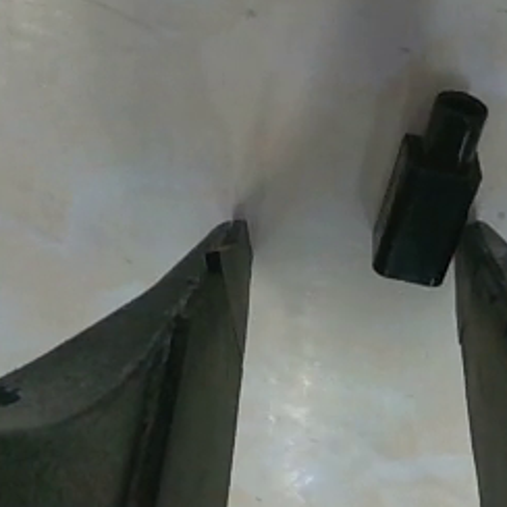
Question: Quick check: width of the short black cap at (427, 188) in meters?
Answer: Around 0.015 m.

